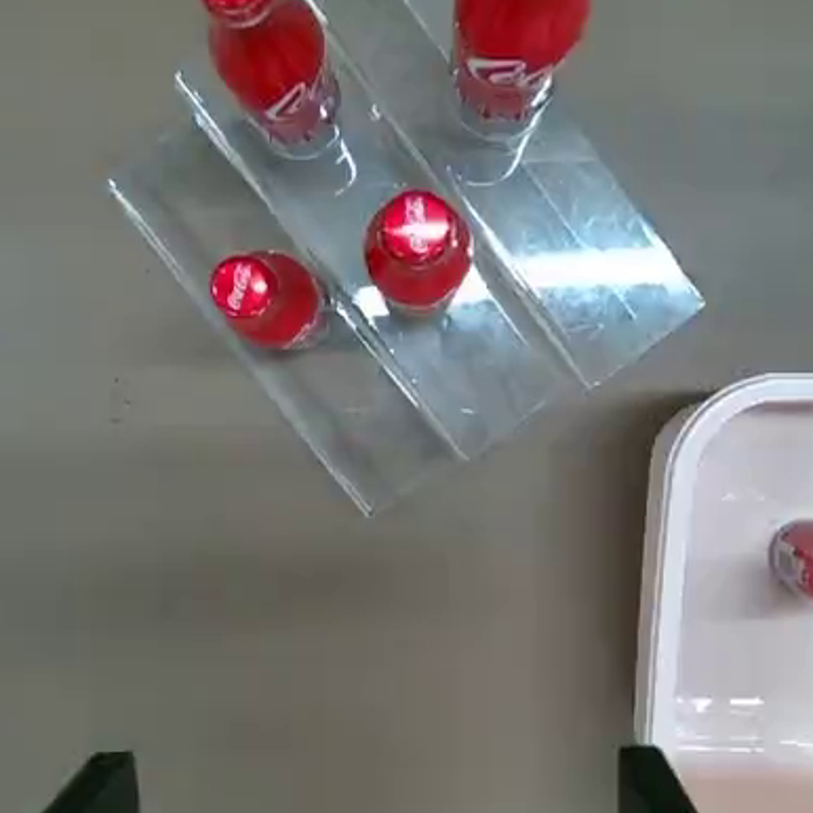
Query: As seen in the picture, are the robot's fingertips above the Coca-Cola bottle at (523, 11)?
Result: no
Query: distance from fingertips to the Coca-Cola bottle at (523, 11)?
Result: 25.8 cm
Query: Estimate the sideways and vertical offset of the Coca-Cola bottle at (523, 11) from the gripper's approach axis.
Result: 4.1 cm right / 20.1 cm up
